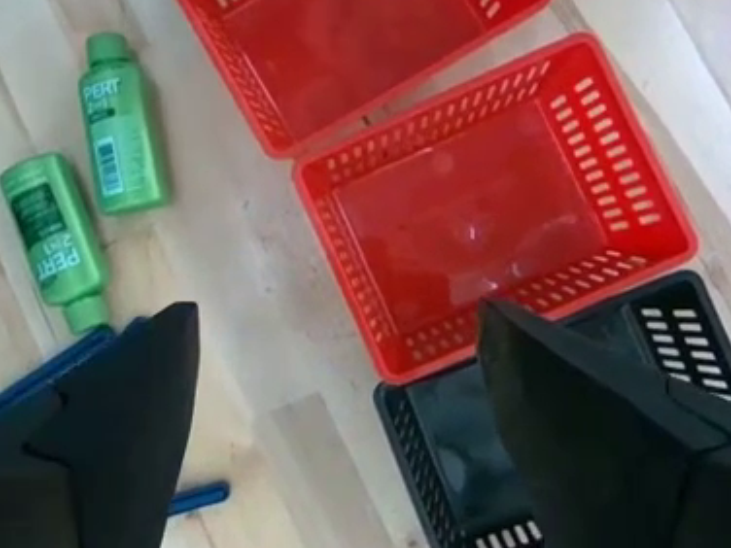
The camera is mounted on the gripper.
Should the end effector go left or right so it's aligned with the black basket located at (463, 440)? Right.
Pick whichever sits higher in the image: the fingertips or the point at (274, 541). The fingertips.
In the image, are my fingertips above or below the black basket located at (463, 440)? Above.
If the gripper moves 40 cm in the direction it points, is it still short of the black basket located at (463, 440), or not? No.
